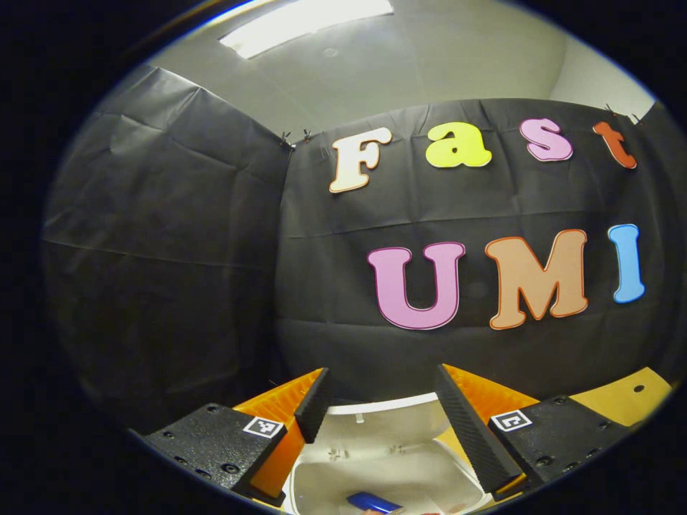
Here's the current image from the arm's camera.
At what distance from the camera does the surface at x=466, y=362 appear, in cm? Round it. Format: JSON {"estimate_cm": 56}
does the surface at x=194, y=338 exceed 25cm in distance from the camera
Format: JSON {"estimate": true}
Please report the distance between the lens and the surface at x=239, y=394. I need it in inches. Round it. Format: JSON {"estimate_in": 22}
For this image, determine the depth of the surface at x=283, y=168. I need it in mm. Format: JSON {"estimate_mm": 970}
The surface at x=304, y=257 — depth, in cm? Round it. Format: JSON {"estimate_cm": 88}
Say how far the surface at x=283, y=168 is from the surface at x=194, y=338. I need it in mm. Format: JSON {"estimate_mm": 871}
